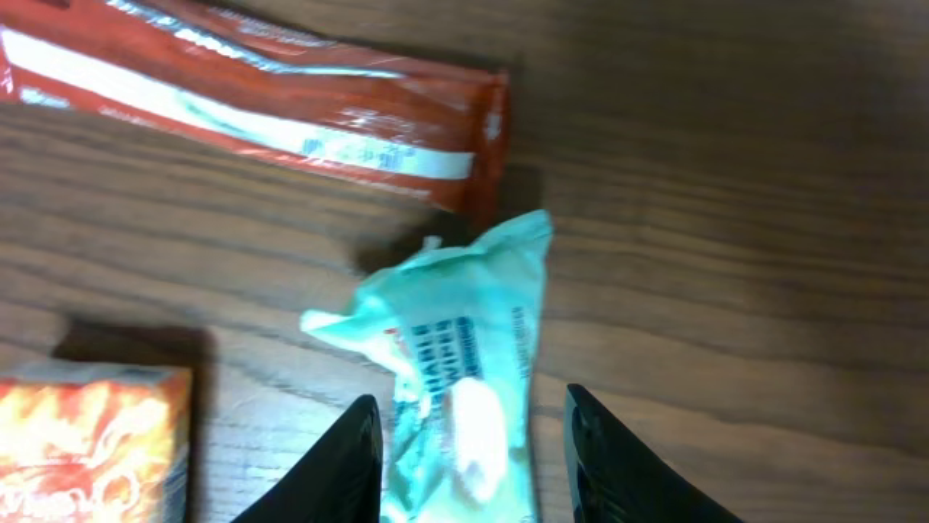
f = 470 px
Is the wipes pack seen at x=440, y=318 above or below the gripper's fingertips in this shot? above
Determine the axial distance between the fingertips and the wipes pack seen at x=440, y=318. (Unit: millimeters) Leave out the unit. 40
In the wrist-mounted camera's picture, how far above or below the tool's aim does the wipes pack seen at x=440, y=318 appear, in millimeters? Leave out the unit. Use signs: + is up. +2
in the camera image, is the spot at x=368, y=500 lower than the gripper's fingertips yes
